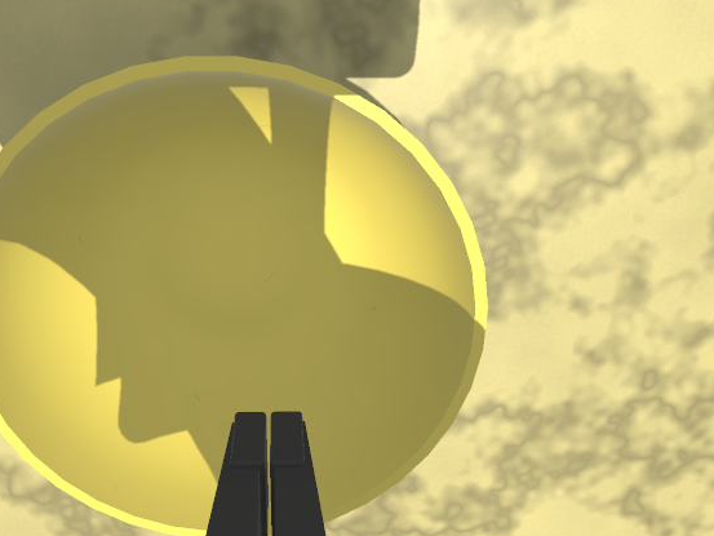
Estimate the camera's range to the surface at (506, 404). I need it in centimetres. 25.6
Estimate depth: the bowl seen at (216, 287). I need it in centimetres. 22.5
Work out how far the surface at (704, 211) is from the camera's viewpoint. I need it in centimetres. 23.6
How far away from the viewer does the surface at (360, 379) sit (centimetres)? 22.3
